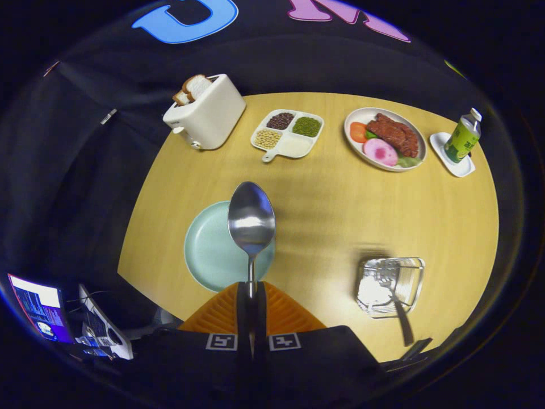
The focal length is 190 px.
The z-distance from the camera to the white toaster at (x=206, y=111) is 37.7 cm.
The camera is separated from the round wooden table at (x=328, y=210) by 33.7 cm.
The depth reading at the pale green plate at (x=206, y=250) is 37.2 cm.
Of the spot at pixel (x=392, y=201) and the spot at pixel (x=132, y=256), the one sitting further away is the spot at pixel (x=132, y=256).
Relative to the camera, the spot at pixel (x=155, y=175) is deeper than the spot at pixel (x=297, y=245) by 21.0 cm.
